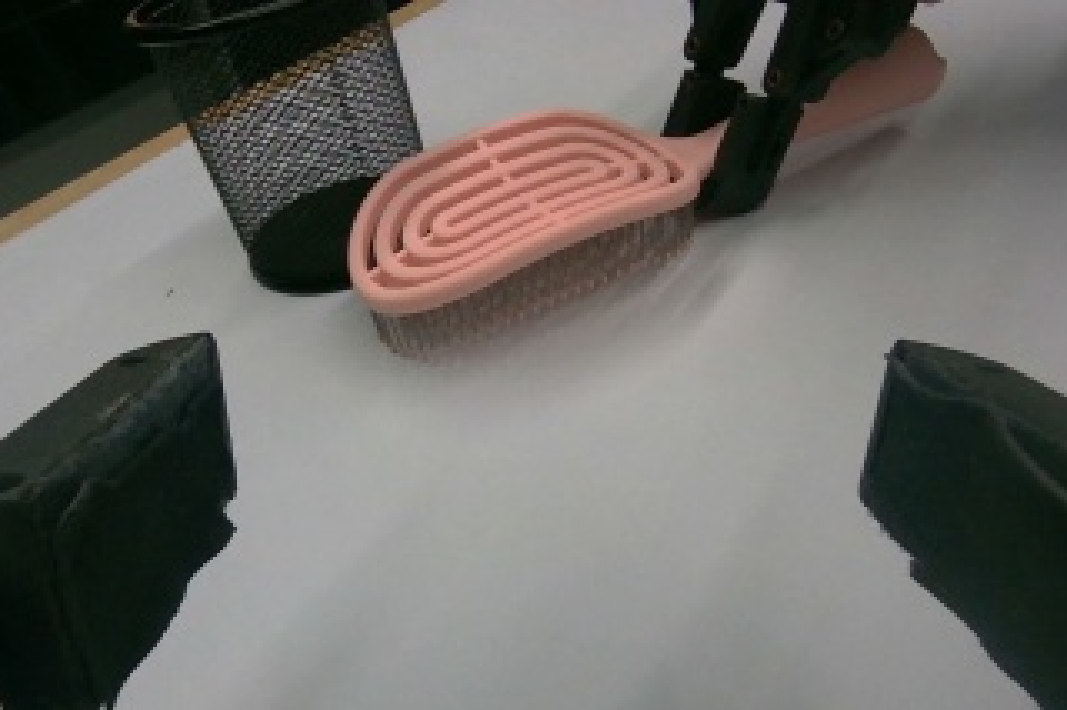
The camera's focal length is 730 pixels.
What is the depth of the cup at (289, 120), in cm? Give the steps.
Actual size: about 7.8 cm
Edge pixels: (205, 165), (399, 63)
Apparent size = sqrt((399 - 205)^2 + (165 - 63)^2) = 219 px
Depth = focal length * actual size / apparent size = 730 * 7.8 / 219 = 26.0 cm
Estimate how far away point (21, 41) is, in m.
1.540
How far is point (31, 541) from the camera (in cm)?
6.2
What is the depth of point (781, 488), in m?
0.179
